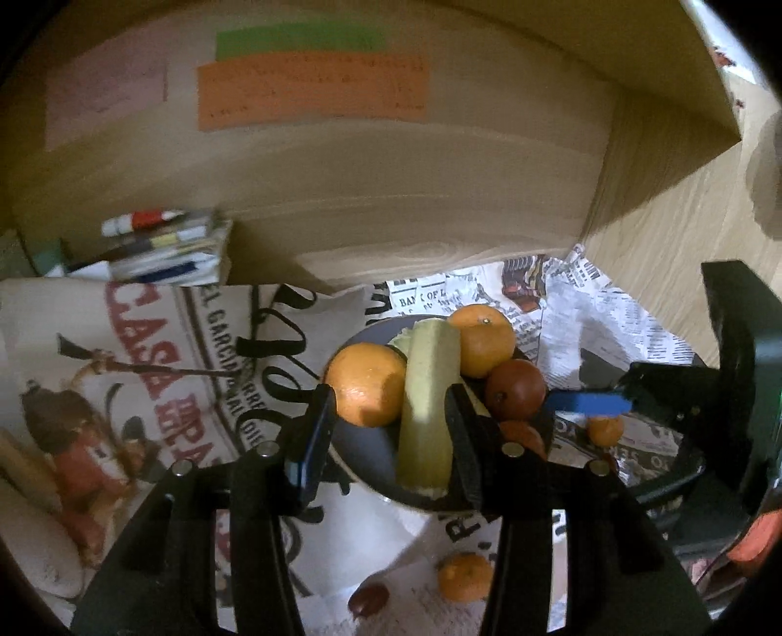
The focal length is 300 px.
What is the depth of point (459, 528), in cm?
16.2
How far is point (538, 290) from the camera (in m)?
0.41
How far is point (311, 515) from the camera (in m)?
0.16
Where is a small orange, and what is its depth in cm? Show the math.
Location: (365, 376)
Edges: (360, 425), (368, 342)
Size in the image = sqrt((368 - 360)**2 + (425 - 342)**2) = 83 px
True size ~ 5.9 cm
Depth = focal length * true size / size in the image = 300 * 5.9 / 83 = 21.3 cm
